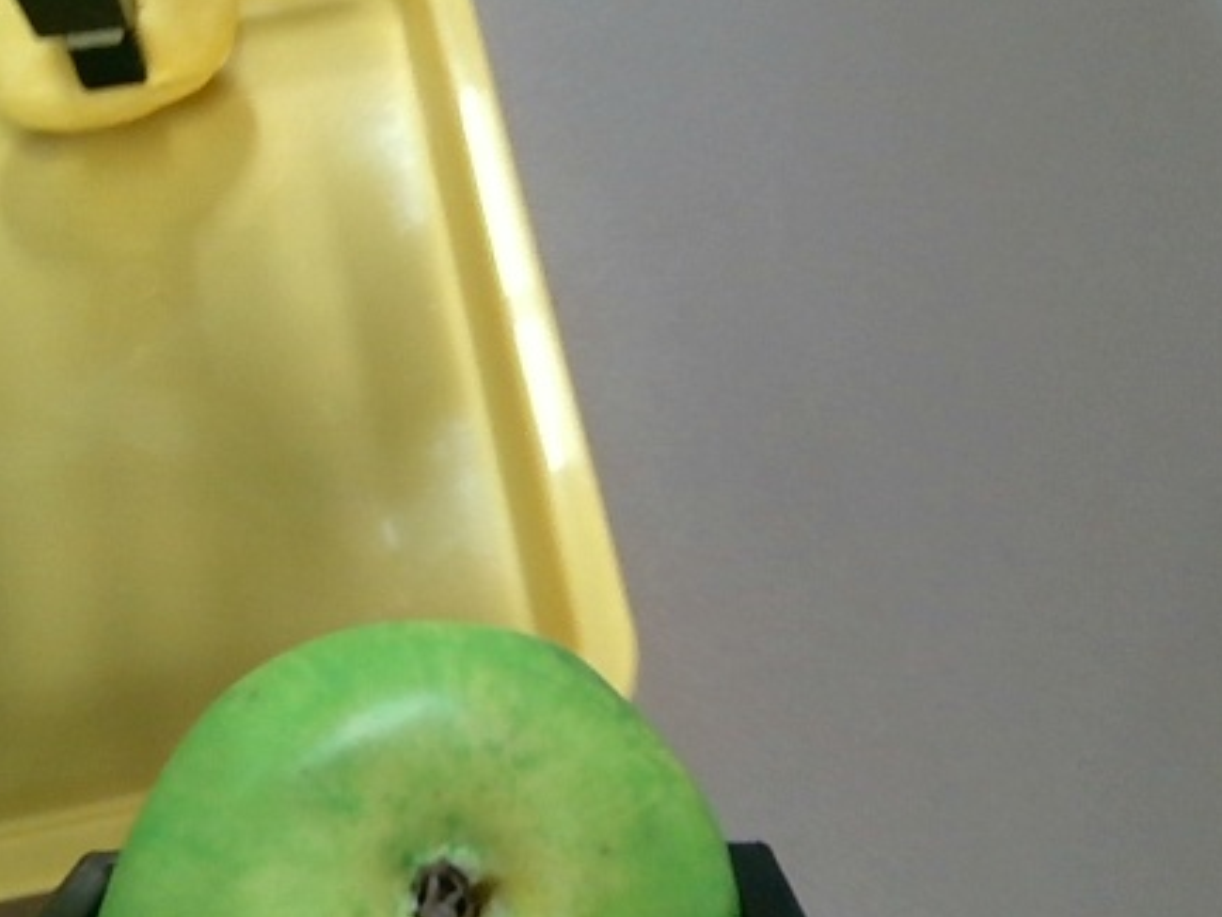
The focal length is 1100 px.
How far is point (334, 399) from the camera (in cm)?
34.9
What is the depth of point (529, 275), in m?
0.33
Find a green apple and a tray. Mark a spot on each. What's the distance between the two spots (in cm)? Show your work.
Green apple: at (421, 912), depth ≈ 11.0 cm
Tray: at (63, 427), depth ≈ 35.1 cm
Gap across the image ≈ 14.6 cm
Depth gap = 35.1 - 11.0 = 24.1 cm
Distance = sqrt(gap across the image^2 + depth gap^2) = sqrt(14.6^2 + 24.1^2) = 28.2 cm
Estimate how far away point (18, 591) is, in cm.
32.8
